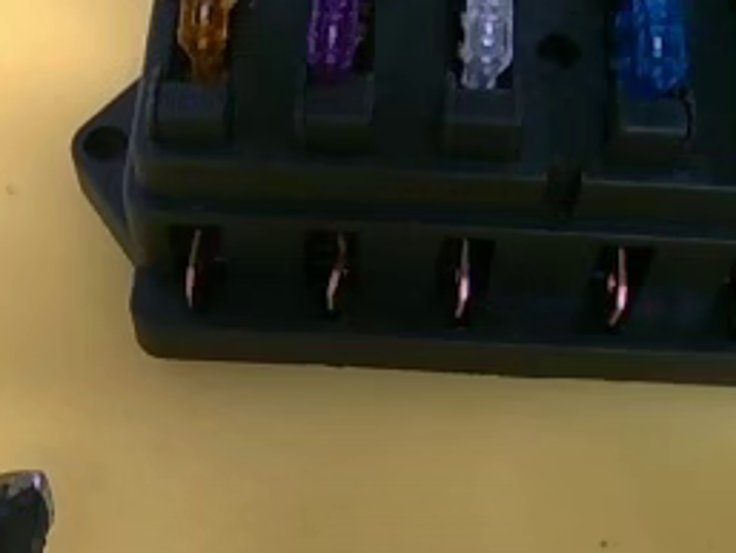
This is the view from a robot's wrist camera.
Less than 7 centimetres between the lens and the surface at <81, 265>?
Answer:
no
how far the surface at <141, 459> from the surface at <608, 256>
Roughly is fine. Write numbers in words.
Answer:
six centimetres
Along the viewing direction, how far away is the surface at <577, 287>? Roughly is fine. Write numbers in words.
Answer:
thirteen centimetres
